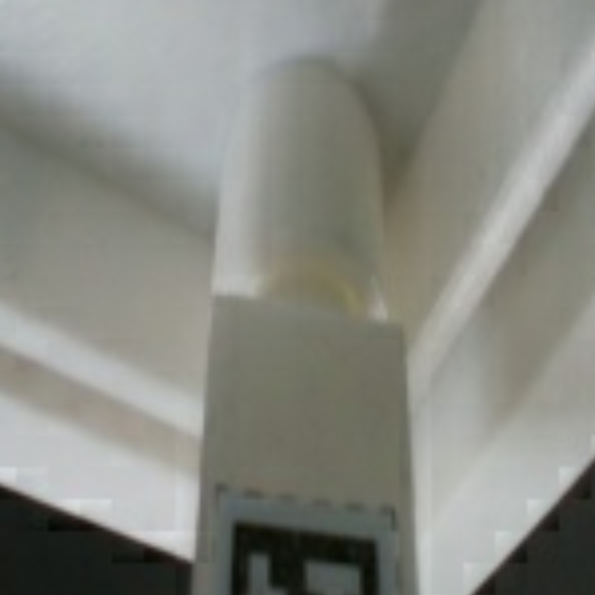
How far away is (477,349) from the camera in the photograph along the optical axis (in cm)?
12.5

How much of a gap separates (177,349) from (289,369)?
3.8 cm

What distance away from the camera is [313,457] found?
0.280 feet

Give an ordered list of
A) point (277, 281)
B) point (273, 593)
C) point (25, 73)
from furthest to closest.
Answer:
point (25, 73) → point (277, 281) → point (273, 593)

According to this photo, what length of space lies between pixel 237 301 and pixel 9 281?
46 millimetres

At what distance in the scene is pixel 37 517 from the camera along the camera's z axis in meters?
0.20

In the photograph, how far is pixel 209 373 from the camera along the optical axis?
8.8cm

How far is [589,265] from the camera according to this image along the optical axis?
0.10 m

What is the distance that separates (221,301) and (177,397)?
0.03m

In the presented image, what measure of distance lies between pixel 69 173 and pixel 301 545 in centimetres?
7.1

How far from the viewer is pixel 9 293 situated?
110 mm

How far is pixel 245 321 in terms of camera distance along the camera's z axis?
3.59 inches

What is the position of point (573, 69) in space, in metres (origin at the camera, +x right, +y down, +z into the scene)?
(0.037, -0.017, 0.086)

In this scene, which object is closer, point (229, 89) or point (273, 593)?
point (273, 593)

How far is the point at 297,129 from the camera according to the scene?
0.11 meters

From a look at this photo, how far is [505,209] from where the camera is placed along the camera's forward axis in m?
0.10

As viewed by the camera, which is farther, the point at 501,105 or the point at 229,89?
the point at 229,89

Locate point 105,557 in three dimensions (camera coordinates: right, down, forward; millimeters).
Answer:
(-66, 50, 212)

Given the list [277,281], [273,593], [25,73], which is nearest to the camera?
[273,593]

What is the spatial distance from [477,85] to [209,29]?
0.05 metres

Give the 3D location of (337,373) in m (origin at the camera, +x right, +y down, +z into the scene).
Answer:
(0.006, 0.006, 0.090)

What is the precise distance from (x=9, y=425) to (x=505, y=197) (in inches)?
3.80
